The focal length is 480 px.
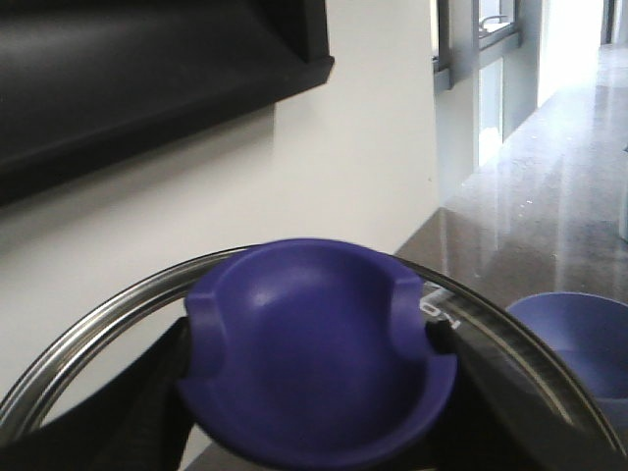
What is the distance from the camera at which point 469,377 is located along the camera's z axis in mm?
86

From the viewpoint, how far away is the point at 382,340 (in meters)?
0.10

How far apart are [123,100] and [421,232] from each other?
1.904 ft

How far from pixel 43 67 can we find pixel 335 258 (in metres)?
0.24

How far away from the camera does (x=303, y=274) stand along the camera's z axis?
0.12 meters

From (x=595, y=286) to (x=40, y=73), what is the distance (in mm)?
631

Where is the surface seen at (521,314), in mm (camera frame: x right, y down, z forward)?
(215, 102, 506)

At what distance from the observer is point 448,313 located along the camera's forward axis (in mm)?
173

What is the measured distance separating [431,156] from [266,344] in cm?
75.4

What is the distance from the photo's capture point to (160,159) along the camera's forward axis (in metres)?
0.39

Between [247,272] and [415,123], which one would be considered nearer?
[247,272]

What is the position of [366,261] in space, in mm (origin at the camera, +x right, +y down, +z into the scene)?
(12, 11, 115)

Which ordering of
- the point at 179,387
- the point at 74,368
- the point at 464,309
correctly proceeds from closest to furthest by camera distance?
the point at 179,387 → the point at 74,368 → the point at 464,309

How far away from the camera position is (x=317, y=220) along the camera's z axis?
1.877ft

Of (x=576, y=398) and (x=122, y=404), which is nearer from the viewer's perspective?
(x=122, y=404)

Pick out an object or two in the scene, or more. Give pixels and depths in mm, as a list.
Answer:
- blue lid knob (319, 358): 102 mm

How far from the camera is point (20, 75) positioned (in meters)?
0.26

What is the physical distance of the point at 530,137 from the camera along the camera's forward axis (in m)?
1.13
